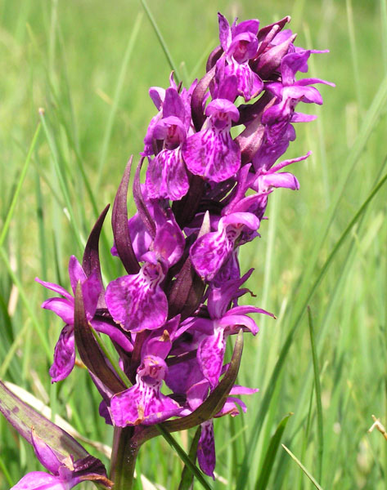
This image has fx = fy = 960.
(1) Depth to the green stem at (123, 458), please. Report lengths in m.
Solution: approximately 0.158 m
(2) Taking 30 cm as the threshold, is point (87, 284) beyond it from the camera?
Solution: no
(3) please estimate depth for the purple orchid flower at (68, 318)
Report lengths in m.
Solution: approximately 0.159 m
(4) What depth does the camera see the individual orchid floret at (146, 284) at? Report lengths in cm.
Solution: approximately 15.1 cm
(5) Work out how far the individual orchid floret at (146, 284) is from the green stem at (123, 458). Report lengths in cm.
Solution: approximately 3.0 cm
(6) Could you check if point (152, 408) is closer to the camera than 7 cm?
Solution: no
